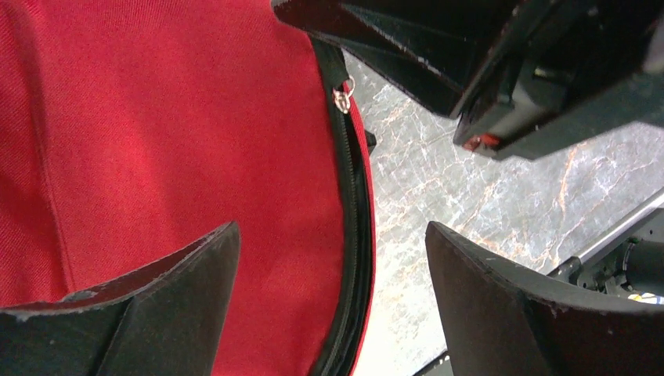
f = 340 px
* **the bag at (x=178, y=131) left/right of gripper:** left
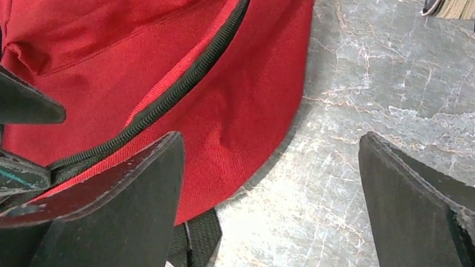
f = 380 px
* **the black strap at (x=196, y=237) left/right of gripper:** left
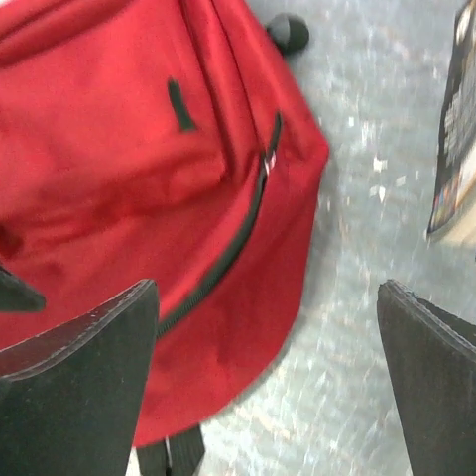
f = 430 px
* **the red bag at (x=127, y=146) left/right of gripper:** left
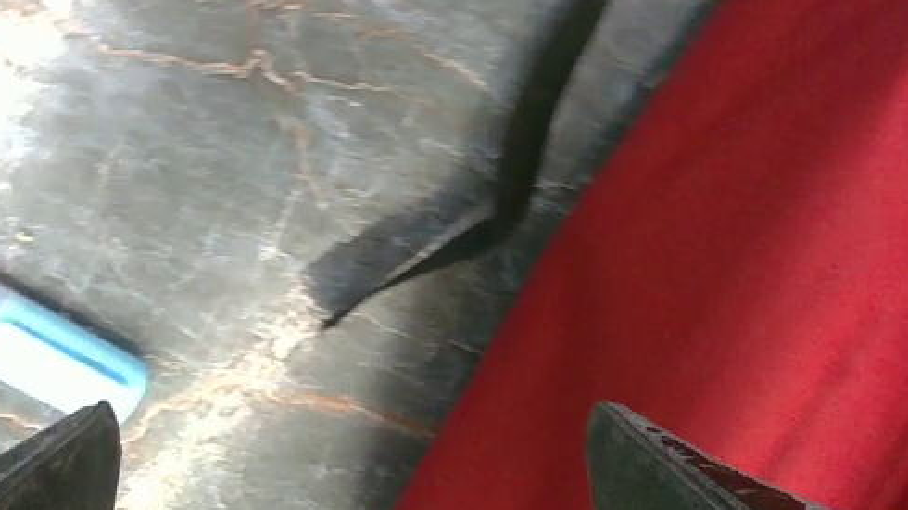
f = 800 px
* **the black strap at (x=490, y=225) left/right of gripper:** right
